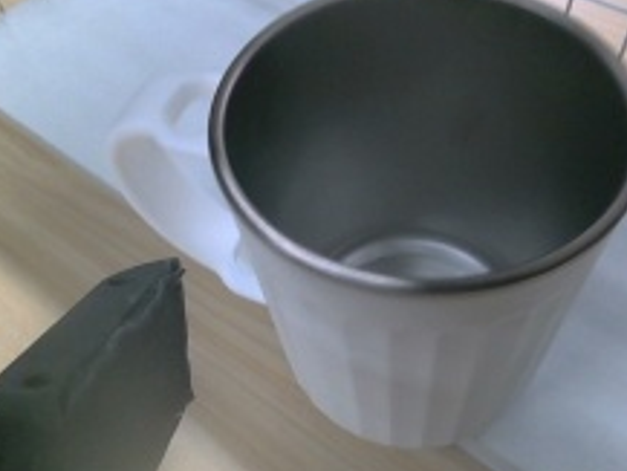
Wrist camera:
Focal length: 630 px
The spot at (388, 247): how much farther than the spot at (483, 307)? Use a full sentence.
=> Subtracting the depth of the spot at (483, 307) from that of the spot at (388, 247) gives 0.100 m.
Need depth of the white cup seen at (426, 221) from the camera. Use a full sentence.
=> The estimated depth of the white cup seen at (426, 221) from the camera is 0.200 m.
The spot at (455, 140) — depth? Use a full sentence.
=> The depth at the spot at (455, 140) is 0.178 m.
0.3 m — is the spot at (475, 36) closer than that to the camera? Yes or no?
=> Yes
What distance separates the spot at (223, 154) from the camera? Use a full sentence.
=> In this image, the depth of the spot at (223, 154) is roughly 0.120 m.
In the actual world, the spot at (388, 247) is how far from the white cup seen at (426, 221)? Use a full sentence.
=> As the crow flies, the spot at (388, 247) to the white cup seen at (426, 221) is 0.015 m.
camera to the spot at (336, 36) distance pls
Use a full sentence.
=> The camera sees the spot at (336, 36) at a depth of 0.154 m.
